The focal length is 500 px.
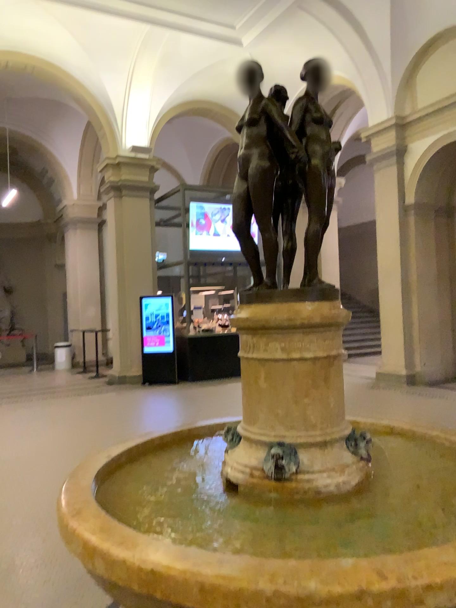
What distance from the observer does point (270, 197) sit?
208 centimetres

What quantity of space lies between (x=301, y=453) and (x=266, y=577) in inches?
28.0

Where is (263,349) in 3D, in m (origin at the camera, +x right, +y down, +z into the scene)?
(0.15, 0.21, 2.06)

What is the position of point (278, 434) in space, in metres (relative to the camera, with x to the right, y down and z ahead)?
(0.20, 0.55, 2.01)

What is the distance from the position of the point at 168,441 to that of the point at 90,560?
1.27 meters

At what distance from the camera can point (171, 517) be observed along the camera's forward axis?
200cm

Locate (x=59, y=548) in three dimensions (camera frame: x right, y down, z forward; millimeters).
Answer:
(-1076, 1613, 3240)

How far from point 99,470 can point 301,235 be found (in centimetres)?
140

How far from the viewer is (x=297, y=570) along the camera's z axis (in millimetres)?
1349

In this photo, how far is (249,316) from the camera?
81.3 inches

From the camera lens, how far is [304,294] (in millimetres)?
2039

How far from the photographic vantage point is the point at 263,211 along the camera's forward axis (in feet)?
6.85

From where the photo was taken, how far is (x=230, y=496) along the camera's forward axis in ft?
6.91

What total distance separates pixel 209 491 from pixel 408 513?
810mm

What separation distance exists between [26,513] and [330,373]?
2.88 m

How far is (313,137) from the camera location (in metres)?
2.13

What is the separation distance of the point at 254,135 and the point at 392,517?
1.65 m

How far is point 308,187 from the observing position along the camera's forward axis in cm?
211
